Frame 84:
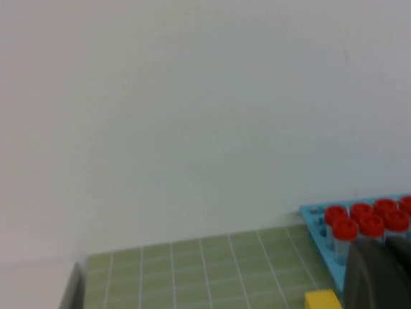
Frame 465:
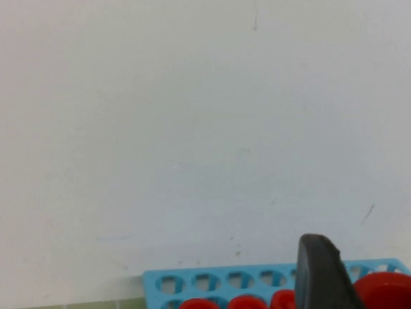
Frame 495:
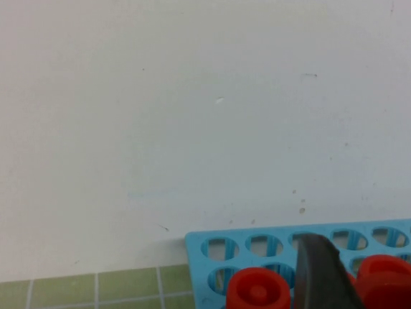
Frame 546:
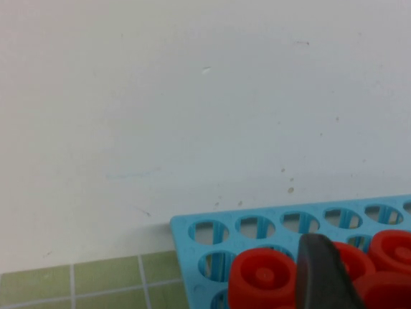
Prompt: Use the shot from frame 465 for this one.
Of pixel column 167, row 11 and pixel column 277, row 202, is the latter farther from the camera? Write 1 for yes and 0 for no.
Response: 1

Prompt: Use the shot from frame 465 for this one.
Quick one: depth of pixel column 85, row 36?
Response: Roughly 333 mm from the viewpoint.

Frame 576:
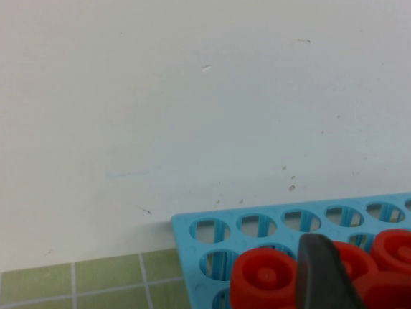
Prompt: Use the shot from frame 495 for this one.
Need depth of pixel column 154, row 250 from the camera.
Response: Maybe 359 mm.

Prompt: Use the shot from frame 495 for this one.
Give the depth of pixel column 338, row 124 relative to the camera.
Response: The depth is 334 mm.

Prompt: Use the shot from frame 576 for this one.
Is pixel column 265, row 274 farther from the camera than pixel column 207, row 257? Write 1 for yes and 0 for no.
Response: 0

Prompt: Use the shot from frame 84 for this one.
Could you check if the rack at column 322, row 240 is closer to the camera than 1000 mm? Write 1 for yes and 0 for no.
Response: 1

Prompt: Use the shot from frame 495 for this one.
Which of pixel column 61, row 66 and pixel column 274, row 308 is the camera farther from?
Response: Pixel column 61, row 66 is more distant.

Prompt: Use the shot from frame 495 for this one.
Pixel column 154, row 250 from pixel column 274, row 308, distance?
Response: Just about 188 mm.

